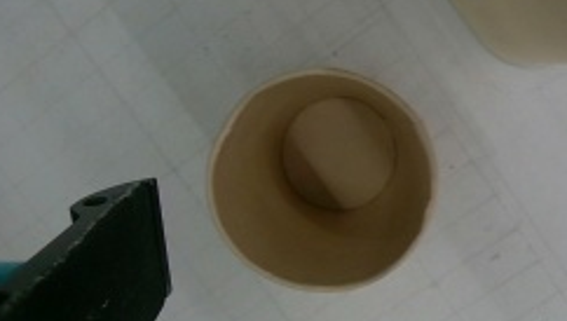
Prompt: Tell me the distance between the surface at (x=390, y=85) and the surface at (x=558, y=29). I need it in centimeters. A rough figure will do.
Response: 11

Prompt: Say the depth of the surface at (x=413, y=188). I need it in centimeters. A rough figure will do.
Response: 18

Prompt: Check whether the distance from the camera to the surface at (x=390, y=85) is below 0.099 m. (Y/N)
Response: N

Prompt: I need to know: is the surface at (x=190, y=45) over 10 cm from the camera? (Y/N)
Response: Y

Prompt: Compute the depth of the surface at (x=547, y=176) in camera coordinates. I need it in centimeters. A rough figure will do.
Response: 22

